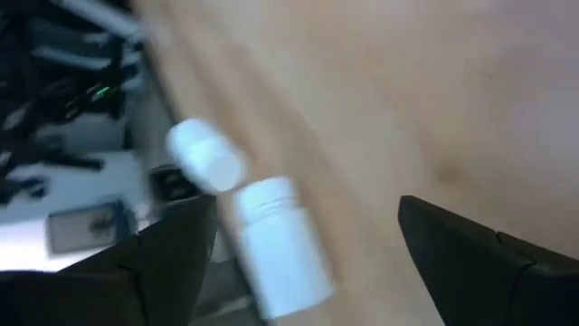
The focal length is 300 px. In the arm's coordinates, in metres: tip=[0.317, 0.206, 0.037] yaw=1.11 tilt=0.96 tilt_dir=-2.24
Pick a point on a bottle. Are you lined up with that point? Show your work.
Bottle: pixel (284, 262)
Spot straight below the gripper: (394, 190)
Error right in the picture ≈ -0.057 m
Error up in the picture ≈ -0.054 m
Picture right, in the arm's axes = (cos(yaw), sin(yaw)) = (cos(1.11), sin(1.11)) = (0.445, 0.896)
Picture up, in the arm's axes = (-sin(yaw), cos(yaw)) = (-0.896, 0.445)
Move = error right * picture right + error up * picture up = -0.057 * (0.445, 0.896) + (-0.054) * (-0.896, 0.445) = (0.023, -0.075) m
Target = tip + move = (0.317, 0.206) + (0.023, -0.075) = (0.340, 0.131) m
Length of the move = sqrt(0.023^2 + (-0.075)^2) = 0.078 m
Lined up (within 0.02 m)? 0.078 >= 0.02, so no
